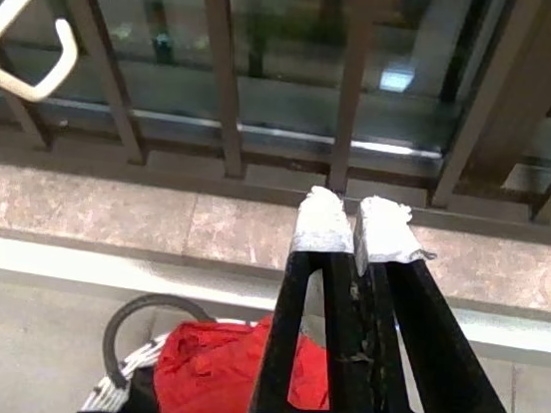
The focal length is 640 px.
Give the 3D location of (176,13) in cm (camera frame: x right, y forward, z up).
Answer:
(-9.4, 63.1, 18.4)

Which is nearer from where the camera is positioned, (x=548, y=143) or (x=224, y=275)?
(x=548, y=143)

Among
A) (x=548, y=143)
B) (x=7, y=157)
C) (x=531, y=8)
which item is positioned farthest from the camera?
(x=7, y=157)

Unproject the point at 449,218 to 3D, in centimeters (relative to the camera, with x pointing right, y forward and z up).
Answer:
(22.3, 81.8, -1.6)

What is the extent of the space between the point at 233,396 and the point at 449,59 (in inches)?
15.86

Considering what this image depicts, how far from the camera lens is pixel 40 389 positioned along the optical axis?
103.8 centimetres

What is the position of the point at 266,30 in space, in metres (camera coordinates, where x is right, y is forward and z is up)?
(-0.008, 0.639, 0.171)

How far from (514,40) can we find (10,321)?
2.965ft

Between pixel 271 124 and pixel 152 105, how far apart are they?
0.142 m

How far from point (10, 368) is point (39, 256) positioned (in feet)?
0.642

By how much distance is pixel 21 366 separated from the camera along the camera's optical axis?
1.056 m

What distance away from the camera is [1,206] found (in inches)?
34.65

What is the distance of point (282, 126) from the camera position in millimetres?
789

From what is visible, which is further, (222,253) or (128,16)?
(222,253)

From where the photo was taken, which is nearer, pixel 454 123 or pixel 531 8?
pixel 531 8

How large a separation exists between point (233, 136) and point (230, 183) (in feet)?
0.300

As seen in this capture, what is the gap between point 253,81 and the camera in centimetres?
71.5

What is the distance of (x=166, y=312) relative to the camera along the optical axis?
3.578 ft

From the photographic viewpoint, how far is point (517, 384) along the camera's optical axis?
102.3 centimetres

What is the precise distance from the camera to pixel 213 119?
78.6cm

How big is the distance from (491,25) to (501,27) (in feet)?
0.074

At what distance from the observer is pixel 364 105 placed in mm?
719

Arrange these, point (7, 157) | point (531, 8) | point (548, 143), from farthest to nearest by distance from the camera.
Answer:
point (7, 157) > point (548, 143) > point (531, 8)
